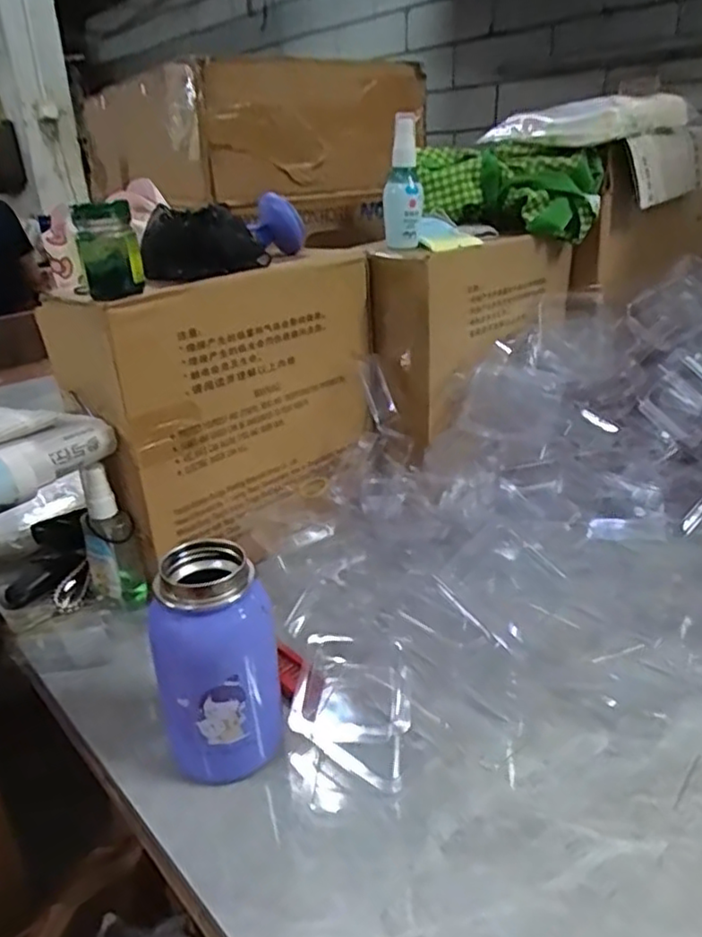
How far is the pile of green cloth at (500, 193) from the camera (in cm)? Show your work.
Edge pixels: (417, 172), (603, 185)
Real span ~ 20.9 cm
Span in pixels = sqrt((603 - 417)**2 + (185 - 172)**2) = 186 px
Focal length ~ 670 px
Distance = focal length * real span / span in pixels = 670 * 20.9 / 186 = 75.3 cm
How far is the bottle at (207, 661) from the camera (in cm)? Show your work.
Edge pixels: (196, 539), (235, 781)
Real span ~ 15.1 cm
Span in pixels = sqrt((235 - 196)**2 + (781 - 539)**2) = 245 px
Distance = focal length * real span / span in pixels = 670 * 15.1 / 245 = 41.3 cm
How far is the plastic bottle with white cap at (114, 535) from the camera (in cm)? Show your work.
Edge pixels: (95, 464), (125, 606)
Real span ~ 12.7 cm
Span in pixels = sqrt((125 - 95)**2 + (606 - 464)**2) = 145 px
Distance = focal length * real span / span in pixels = 670 * 12.7 / 145 = 58.7 cm
